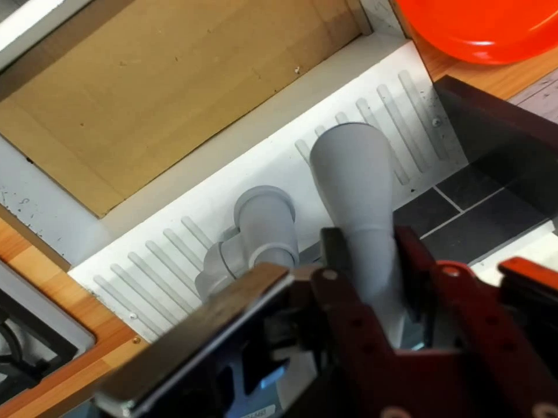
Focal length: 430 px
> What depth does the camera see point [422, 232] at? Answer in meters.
approx. 0.312 meters
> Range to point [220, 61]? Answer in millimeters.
approx. 383 millimeters
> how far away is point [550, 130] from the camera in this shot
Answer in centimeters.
approx. 20.6 centimeters
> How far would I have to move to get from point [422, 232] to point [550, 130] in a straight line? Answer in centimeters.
approx. 12.3 centimeters
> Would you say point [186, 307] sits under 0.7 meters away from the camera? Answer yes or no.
yes
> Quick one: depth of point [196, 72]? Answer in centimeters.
approx. 38.6 centimeters
